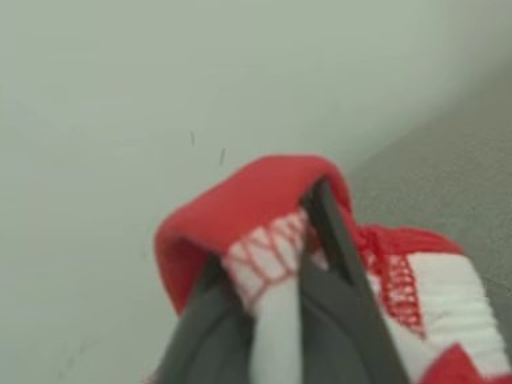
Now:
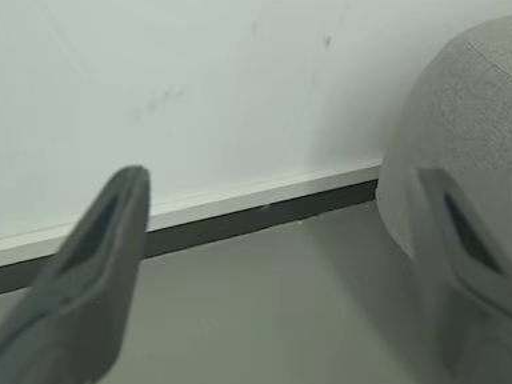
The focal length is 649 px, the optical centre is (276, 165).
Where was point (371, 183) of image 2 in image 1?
hidden
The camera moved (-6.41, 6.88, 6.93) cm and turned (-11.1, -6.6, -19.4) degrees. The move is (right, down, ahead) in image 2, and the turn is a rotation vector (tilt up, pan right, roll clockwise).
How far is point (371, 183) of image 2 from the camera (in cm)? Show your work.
In image 1: hidden, so can't triangulate
Estimated depth ~ 83.3 cm
